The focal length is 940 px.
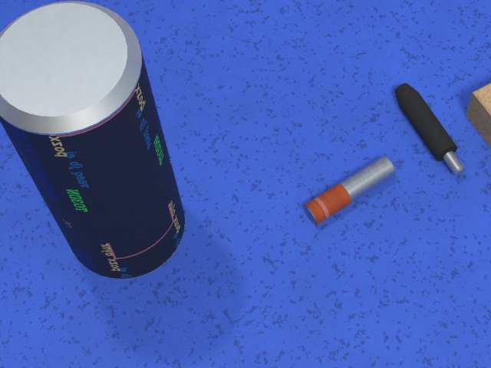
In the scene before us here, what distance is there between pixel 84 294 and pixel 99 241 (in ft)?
0.158

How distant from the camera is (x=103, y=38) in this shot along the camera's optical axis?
310 millimetres

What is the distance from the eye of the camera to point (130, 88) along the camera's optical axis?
0.998 ft

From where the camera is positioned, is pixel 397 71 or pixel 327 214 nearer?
pixel 327 214

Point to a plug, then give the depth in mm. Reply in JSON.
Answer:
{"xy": [428, 126], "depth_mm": 429}

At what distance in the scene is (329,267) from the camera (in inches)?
16.21

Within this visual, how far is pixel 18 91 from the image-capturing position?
30.2cm

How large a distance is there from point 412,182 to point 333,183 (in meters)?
0.036

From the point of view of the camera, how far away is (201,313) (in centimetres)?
40.5

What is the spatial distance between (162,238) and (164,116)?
8.1 centimetres

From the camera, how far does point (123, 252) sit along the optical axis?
0.385 m

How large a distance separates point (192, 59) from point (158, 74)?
0.73 inches

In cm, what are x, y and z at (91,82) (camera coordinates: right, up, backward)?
(-5.0, 3.3, -30.2)

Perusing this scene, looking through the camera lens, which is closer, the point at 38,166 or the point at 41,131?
the point at 41,131

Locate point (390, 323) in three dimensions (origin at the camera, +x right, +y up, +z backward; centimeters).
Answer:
(6.1, -5.9, -39.9)

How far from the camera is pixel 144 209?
1.192 feet

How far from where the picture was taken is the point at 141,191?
351 millimetres

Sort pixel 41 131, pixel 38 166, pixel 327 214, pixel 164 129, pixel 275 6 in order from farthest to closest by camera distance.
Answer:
pixel 275 6
pixel 164 129
pixel 327 214
pixel 38 166
pixel 41 131
